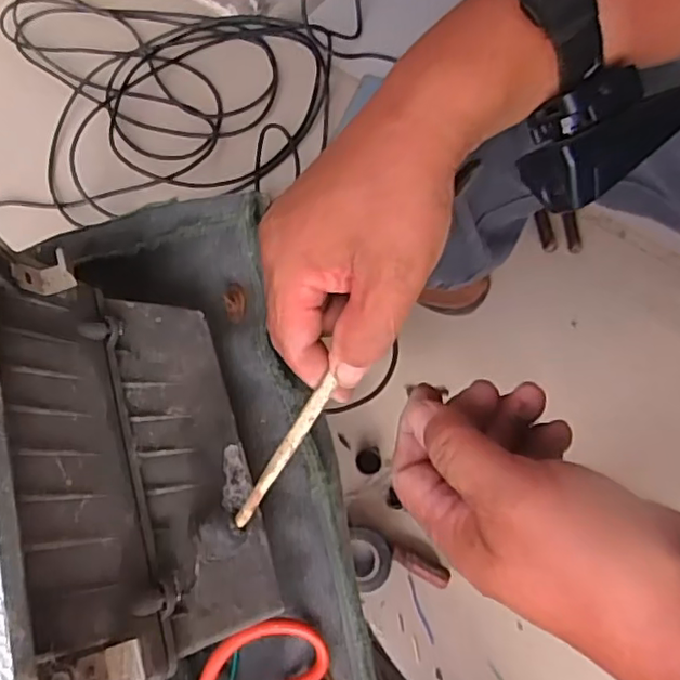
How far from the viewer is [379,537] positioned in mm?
686

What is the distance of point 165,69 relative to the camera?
35.38 inches

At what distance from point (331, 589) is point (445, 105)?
0.907 feet

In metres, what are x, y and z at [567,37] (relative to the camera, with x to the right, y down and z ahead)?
(0.089, -0.122, 0.272)

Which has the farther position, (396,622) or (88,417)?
(396,622)

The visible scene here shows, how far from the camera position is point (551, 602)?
10.01 inches

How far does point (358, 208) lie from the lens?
0.885ft

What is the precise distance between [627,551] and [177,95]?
85.5 cm

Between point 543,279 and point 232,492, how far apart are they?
540mm

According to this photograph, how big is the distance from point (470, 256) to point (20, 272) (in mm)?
423

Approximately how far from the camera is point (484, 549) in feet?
0.86

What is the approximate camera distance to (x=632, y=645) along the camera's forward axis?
24.3 cm

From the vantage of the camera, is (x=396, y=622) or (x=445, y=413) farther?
(x=396, y=622)

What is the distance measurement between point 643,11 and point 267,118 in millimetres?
648

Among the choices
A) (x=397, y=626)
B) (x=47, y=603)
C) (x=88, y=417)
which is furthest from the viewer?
(x=397, y=626)

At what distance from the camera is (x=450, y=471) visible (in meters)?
0.28

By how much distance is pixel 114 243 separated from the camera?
451 millimetres

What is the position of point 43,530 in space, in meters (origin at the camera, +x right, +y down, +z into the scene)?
(-0.126, 0.080, 0.265)

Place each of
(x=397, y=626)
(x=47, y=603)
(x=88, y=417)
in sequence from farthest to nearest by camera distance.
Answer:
(x=397, y=626) → (x=88, y=417) → (x=47, y=603)

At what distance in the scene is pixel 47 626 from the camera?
0.25 m

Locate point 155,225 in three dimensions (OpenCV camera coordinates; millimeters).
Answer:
(-139, -85, 463)

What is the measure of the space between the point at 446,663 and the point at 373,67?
0.73 meters
